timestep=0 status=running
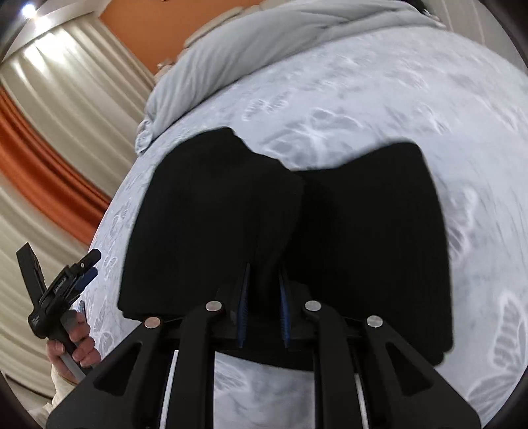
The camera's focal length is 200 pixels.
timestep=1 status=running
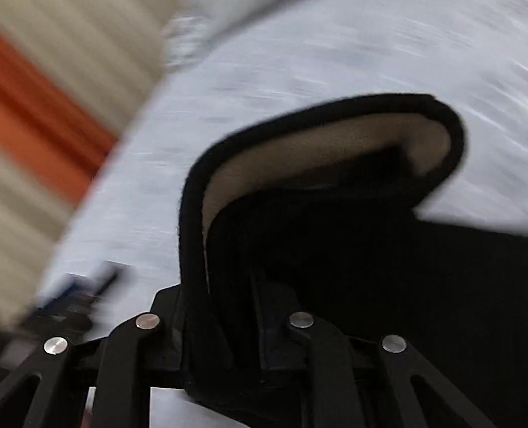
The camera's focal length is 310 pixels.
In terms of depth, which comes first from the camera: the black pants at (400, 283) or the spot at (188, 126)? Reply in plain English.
The black pants at (400, 283) is closest.

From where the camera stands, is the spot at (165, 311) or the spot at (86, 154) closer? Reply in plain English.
Looks like the spot at (165, 311).

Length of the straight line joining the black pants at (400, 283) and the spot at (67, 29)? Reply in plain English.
It's about 177.0 cm.

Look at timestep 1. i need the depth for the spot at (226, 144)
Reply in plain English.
9.1 cm.

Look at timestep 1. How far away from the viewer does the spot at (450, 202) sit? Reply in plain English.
Maybe 24.3 cm.

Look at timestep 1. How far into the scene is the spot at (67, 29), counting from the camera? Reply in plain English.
About 113.6 cm from the camera.

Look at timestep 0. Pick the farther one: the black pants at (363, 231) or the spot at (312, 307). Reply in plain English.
The black pants at (363, 231).

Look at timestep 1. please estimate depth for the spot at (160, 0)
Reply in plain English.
157.9 cm from the camera.

